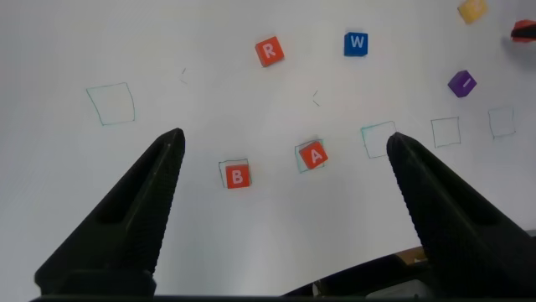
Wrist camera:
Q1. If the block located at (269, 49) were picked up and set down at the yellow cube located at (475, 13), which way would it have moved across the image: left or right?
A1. Right

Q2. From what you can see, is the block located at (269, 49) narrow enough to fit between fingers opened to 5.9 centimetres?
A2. Yes

